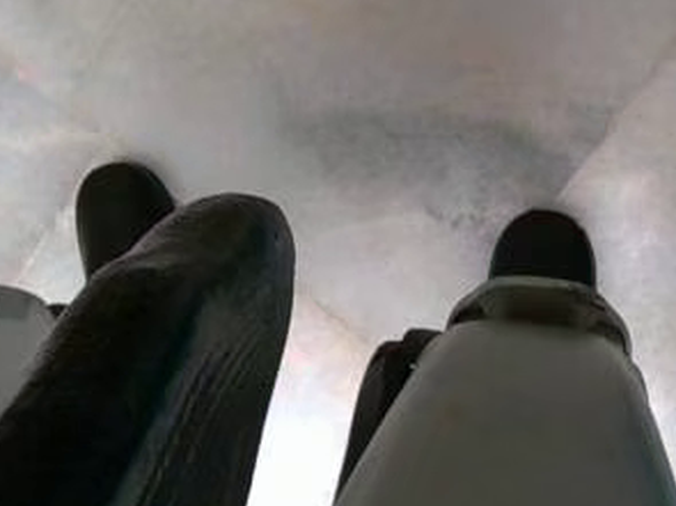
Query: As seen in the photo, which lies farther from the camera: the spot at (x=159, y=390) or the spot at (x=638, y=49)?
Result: the spot at (x=638, y=49)
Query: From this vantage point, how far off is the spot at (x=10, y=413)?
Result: about 66 millimeters
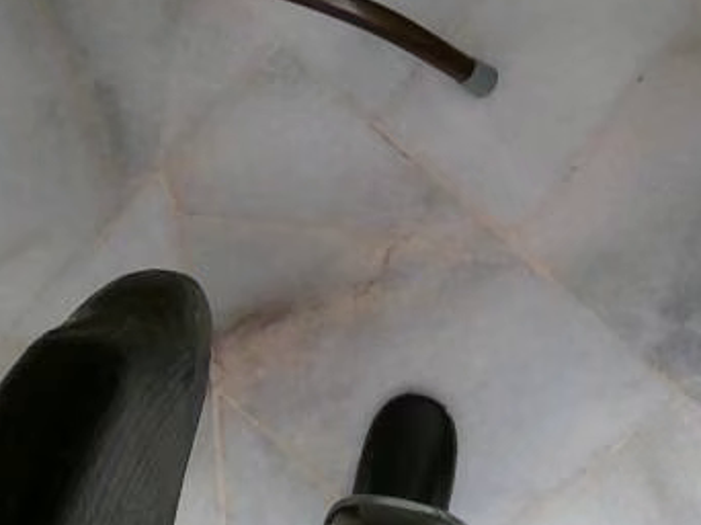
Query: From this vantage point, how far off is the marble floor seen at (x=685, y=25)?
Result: about 654 millimeters
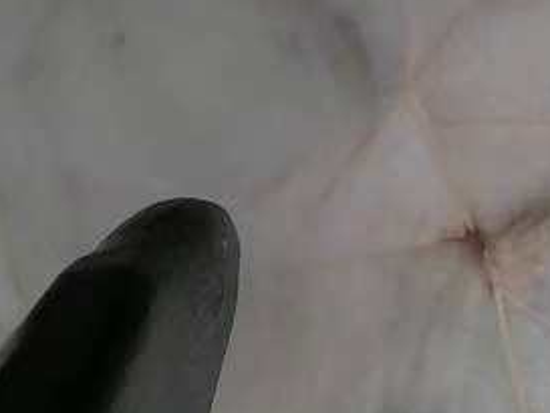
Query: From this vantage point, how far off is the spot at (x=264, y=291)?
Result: about 692 millimeters
